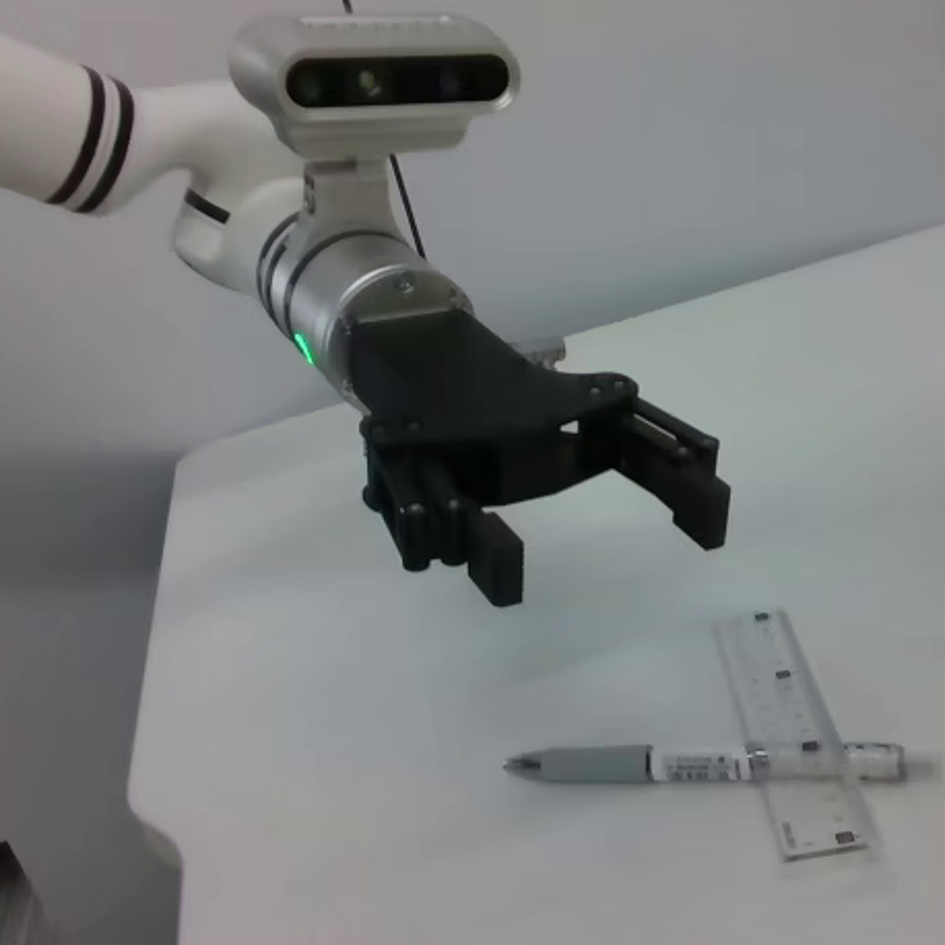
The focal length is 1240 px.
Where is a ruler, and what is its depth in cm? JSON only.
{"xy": [822, 820], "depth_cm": 39.1}
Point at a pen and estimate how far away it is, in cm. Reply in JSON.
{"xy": [873, 760], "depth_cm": 40.3}
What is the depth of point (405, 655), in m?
0.535
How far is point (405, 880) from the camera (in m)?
0.408
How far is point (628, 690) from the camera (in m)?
0.477
